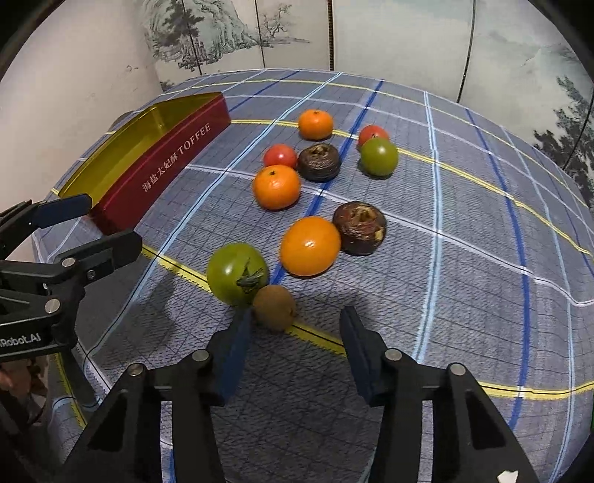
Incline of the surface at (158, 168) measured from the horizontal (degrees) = 90
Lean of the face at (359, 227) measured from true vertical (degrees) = 78
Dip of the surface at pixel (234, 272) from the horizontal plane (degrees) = 23
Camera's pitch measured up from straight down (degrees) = 35
